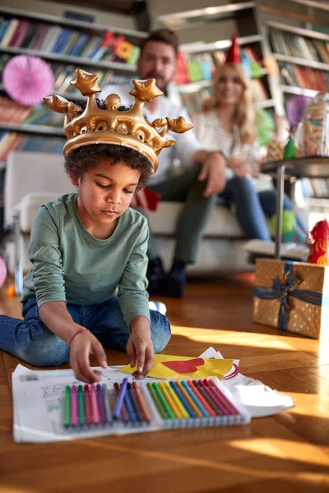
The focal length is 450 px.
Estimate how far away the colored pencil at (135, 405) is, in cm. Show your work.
Edge pixels: (128, 385), (141, 421)
Real size parallel to the image plane ≈ 6.0 cm
Size in pixels = √((141 - 128)² + (421 - 385)²) = 38 px
Distance from the camera = focal length × real size / size in pixels = 450 × 6.0 / 38 = 71.1 cm
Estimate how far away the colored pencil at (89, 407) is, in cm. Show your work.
Edge pixels: (85, 385), (89, 424)
Real size parallel to the image plane ≈ 6.0 cm
Size in pixels = √((89 - 85)² + (424 - 385)²) = 39 px
Distance from the camera = focal length × real size / size in pixels = 450 × 6.0 / 39 = 69.2 cm
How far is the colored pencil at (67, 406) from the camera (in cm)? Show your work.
Edge pixels: (67, 386), (66, 427)
Real size parallel to the image plane ≈ 6.1 cm
Size in pixels = √((67 - 66)² + (427 - 386)²) = 41 px
Distance from the camera = focal length × real size / size in pixels = 450 × 6.1 / 41 = 67.0 cm
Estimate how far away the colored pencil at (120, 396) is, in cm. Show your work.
Edge pixels: (125, 377), (115, 419)
Real size parallel to the image plane ≈ 6.6 cm
Size in pixels = √((125 - 115)² + (419 - 377)²) = 43 px
Distance from the camera = focal length × real size / size in pixels = 450 × 6.6 / 43 = 69.1 cm
